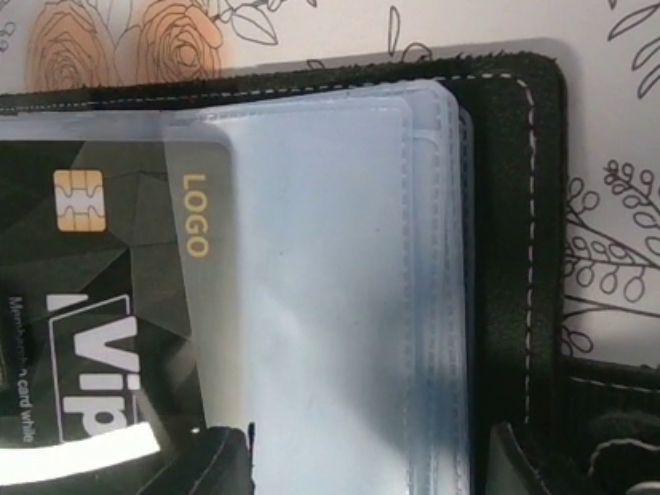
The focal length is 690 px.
Of the pair the spot at (221, 344) and the spot at (649, 487), the one farther out is the spot at (221, 344).
The camera is separated from the spot at (569, 21) by 8.4 centimeters.
Along the camera's viewing axis, the spot at (296, 399) is 11.5 centimeters out.
The distance between the camera and the spot at (537, 74) comes out to 8.7 centimeters.
Looking through the camera, the spot at (246, 166) is about 11.5 centimeters away.
